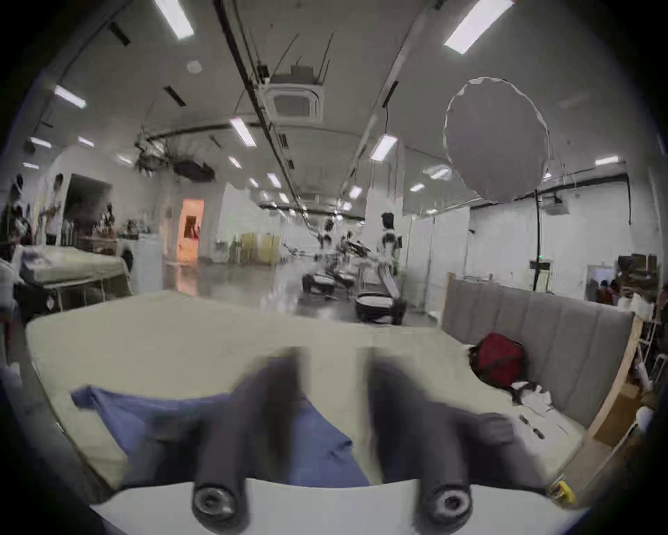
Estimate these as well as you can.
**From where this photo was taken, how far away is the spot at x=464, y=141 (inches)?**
approx. 38.9in

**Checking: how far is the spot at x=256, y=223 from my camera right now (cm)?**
approx. 729.9cm

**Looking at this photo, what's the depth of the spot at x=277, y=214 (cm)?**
approx. 736.6cm

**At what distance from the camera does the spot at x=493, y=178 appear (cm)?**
approx. 92.1cm

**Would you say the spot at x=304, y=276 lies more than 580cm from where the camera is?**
nope

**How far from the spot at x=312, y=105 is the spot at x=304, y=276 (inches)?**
approx. 128.2in

